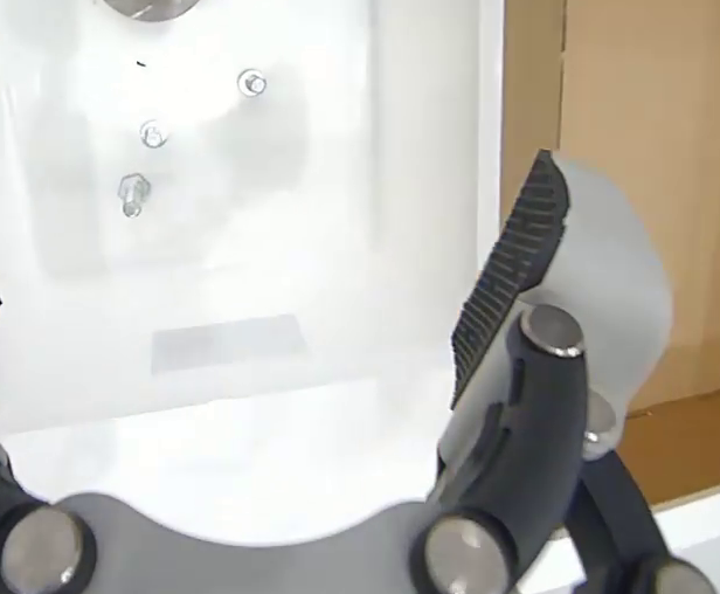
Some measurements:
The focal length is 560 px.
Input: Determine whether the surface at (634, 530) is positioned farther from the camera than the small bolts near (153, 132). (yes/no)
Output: No.
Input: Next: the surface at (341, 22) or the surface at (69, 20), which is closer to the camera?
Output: The surface at (69, 20).
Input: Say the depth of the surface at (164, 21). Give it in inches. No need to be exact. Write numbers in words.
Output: Nine inches.
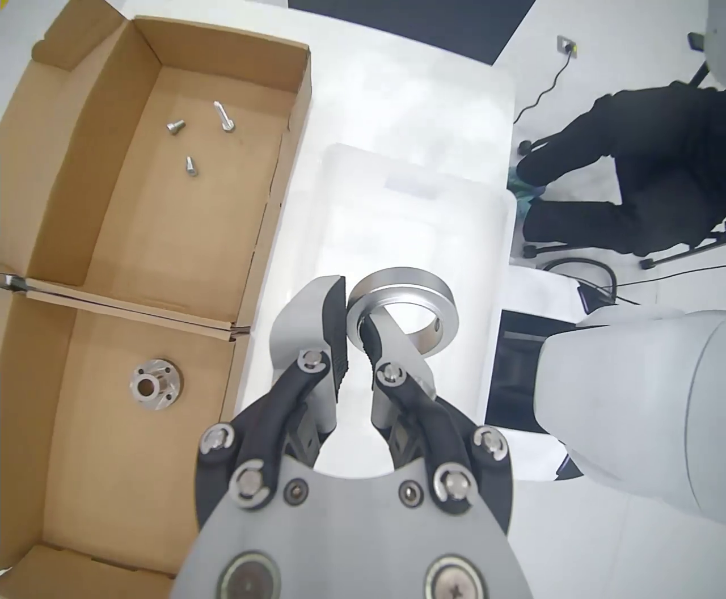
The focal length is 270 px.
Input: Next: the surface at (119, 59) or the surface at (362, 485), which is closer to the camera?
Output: The surface at (362, 485).
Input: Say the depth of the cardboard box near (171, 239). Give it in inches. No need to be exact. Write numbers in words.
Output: Twelve inches.
